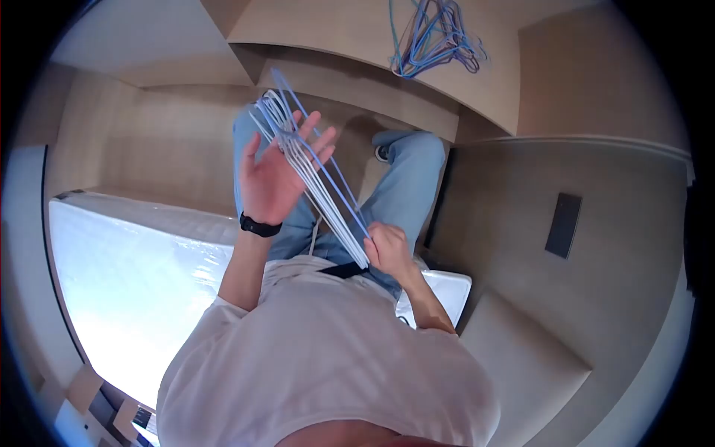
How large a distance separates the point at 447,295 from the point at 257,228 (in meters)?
0.623

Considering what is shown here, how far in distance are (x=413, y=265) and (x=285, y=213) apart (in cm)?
25.9

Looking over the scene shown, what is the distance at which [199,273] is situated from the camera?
1.693ft

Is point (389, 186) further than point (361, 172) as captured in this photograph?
No

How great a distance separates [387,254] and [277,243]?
0.825 ft

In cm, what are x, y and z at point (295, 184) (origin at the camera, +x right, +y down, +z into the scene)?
(-7.9, -7.6, 31.2)

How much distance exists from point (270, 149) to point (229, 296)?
0.756ft

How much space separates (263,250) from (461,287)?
0.628m

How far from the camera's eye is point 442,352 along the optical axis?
0.289 meters

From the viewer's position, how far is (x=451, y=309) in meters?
0.699

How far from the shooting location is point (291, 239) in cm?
50.7

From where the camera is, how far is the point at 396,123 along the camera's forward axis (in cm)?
92.2

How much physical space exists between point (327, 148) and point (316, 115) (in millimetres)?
52

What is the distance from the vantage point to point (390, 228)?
0.387 m

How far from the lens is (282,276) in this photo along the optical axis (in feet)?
1.535

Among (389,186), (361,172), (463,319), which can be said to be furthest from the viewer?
(361,172)

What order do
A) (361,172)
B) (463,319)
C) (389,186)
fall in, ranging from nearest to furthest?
(389,186)
(463,319)
(361,172)

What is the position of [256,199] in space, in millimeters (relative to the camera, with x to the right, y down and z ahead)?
(-125, -51, 283)

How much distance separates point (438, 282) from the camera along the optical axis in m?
0.672

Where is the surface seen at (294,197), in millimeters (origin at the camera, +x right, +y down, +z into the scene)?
(-80, -58, 315)

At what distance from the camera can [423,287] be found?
17.53 inches

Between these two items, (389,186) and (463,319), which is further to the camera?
(463,319)
